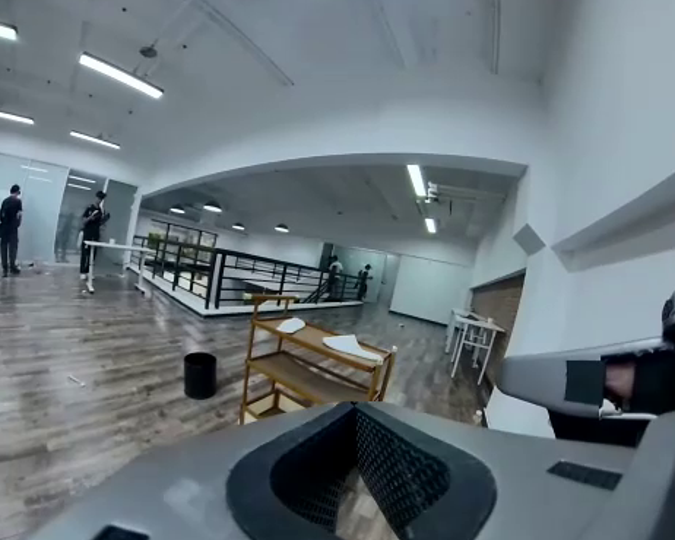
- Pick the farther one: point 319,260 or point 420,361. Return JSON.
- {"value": "point 319,260"}
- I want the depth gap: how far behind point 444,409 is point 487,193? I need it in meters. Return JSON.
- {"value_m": 1.50}
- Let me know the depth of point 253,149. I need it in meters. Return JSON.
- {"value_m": 2.77}
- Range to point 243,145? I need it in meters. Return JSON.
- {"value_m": 2.92}
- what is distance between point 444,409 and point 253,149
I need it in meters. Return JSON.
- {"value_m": 3.73}
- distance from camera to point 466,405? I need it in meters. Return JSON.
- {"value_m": 1.71}
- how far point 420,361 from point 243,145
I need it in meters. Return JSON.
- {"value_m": 4.00}
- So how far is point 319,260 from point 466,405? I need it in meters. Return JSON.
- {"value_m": 4.77}
